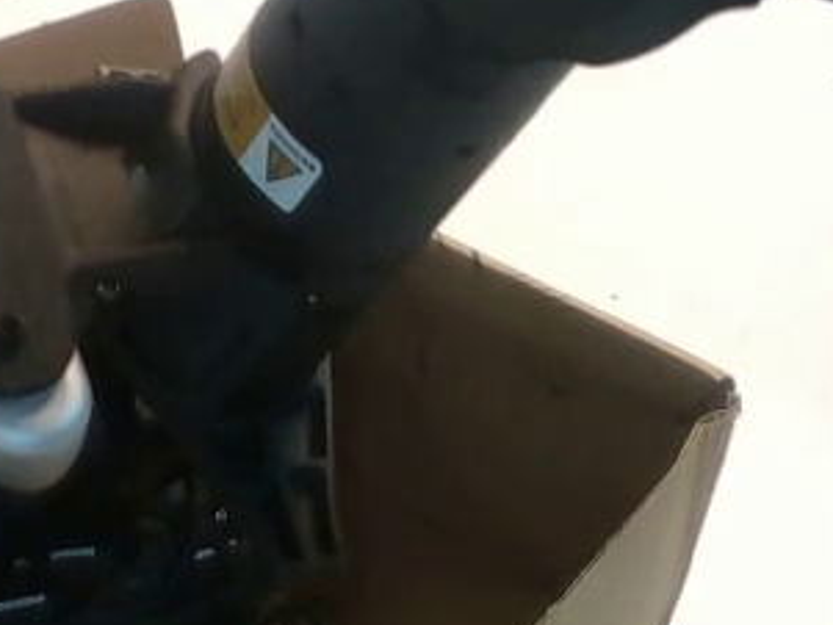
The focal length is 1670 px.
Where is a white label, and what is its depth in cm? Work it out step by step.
Pixel: (286, 172)
Edges: (252, 138), (305, 191)
Span in the image = sqrt((305 - 252)^2 + (191 - 138)^2) = 75 px
Real span: about 1.5 cm
Depth = focal length * real span / span in the image = 1670 * 1.5 / 75 = 33.4 cm
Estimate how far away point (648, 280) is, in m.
0.70
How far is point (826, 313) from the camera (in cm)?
68.2
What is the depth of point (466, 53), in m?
0.30
